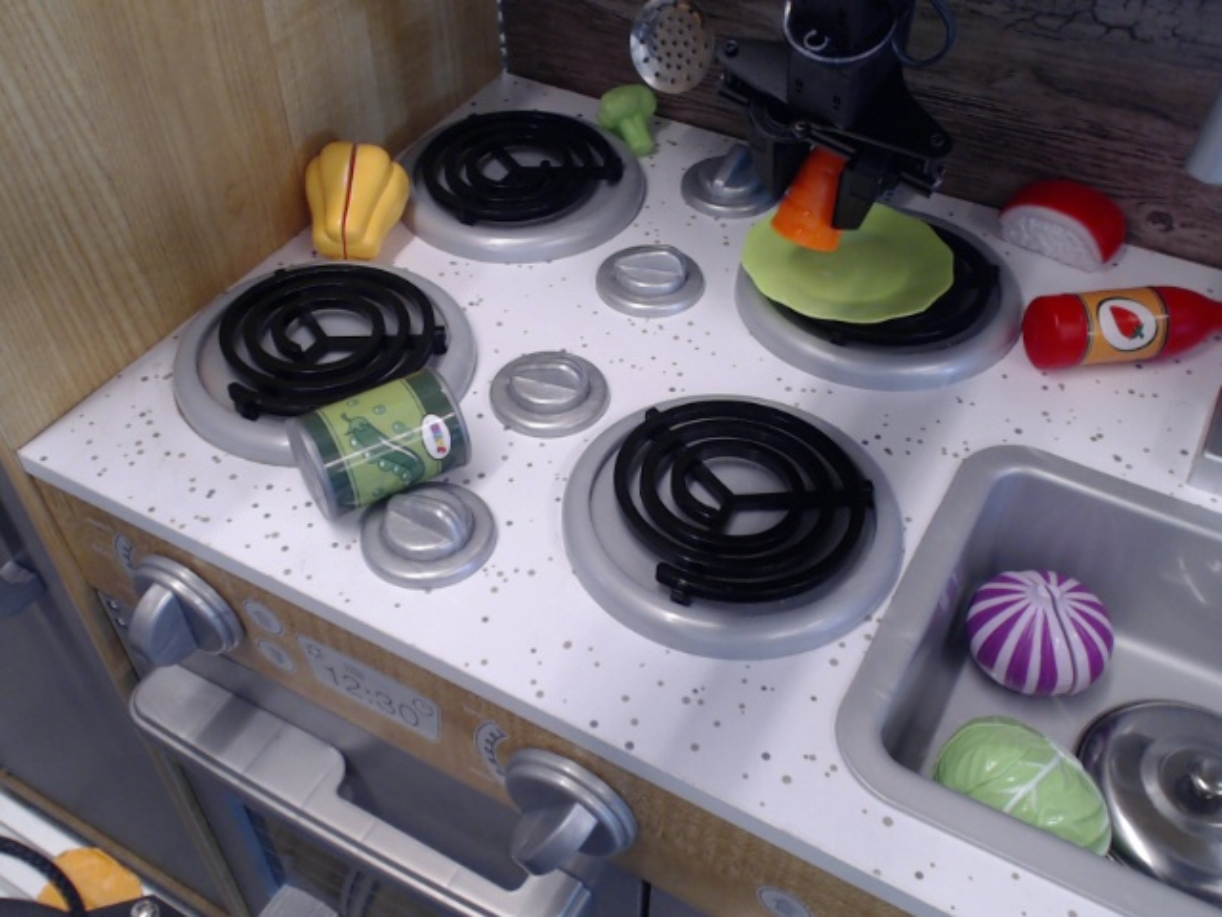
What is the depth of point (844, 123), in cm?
45.1
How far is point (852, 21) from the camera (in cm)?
39.6
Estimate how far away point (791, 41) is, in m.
0.42
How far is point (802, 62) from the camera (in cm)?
41.9
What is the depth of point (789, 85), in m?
0.46
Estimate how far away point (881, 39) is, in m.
0.41
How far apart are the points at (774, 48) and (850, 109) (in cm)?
5.0
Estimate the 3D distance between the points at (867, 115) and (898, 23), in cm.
5.8
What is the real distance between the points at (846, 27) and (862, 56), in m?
0.01
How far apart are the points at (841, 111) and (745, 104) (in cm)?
5.8
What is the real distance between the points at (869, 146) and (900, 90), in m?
0.03
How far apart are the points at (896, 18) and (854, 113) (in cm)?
5.4
